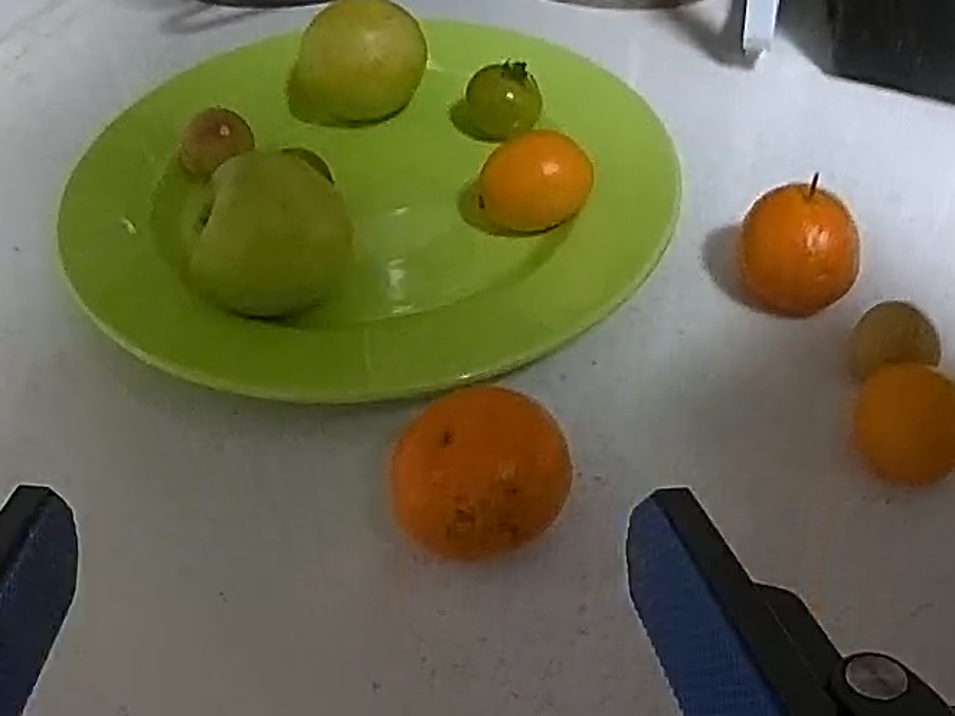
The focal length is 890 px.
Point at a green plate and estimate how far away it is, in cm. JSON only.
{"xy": [437, 306], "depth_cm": 27.1}
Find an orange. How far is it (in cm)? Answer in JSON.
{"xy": [477, 474], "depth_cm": 19.0}
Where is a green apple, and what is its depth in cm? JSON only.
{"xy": [277, 234], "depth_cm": 25.2}
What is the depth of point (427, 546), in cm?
20.1
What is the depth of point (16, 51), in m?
0.475
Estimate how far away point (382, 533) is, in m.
0.218
